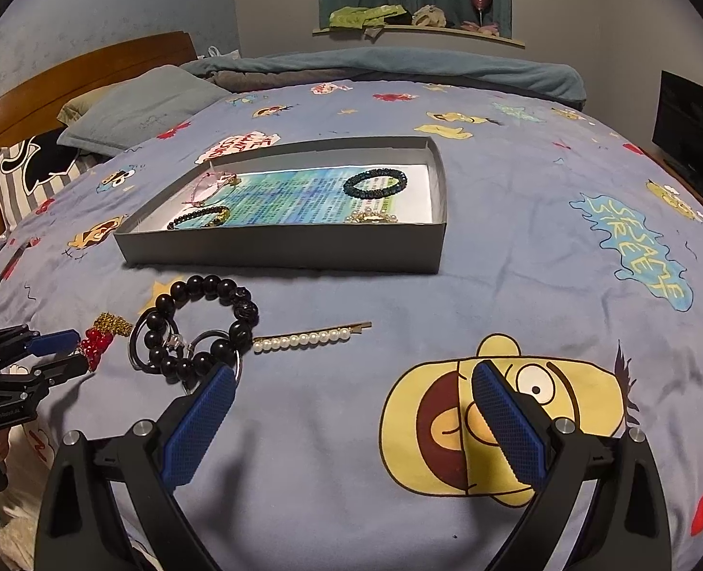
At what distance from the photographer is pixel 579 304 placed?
145mm

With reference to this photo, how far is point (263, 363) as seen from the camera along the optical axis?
0.154 meters

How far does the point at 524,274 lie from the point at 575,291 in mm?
40

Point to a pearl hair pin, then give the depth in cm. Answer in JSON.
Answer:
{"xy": [306, 340], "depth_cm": 15.5}

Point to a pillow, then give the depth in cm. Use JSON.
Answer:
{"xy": [144, 109], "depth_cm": 69.7}

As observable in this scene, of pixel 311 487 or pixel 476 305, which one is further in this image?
pixel 476 305

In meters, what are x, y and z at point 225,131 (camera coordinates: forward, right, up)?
(0.585, -0.298, 0.366)

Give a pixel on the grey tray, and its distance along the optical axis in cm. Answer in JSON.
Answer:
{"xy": [283, 248], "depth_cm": 18.4}

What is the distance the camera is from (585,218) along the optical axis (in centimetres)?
21.7

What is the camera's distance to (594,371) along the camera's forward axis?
117mm

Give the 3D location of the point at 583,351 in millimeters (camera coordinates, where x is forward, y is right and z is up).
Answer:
(125, 130, -37)

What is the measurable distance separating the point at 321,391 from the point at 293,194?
21.2cm

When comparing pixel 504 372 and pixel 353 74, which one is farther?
pixel 353 74

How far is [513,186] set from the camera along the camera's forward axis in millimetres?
267

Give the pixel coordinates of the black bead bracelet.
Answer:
[206, 286]

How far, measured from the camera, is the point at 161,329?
0.178 meters

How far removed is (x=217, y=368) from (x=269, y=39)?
268.4 cm

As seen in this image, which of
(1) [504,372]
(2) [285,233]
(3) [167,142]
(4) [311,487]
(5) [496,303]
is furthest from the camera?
(3) [167,142]

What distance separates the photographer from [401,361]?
14.2 centimetres

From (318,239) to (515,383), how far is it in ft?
0.448

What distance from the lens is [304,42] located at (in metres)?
1.728

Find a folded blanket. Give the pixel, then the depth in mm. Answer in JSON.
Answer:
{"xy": [379, 65], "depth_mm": 944}
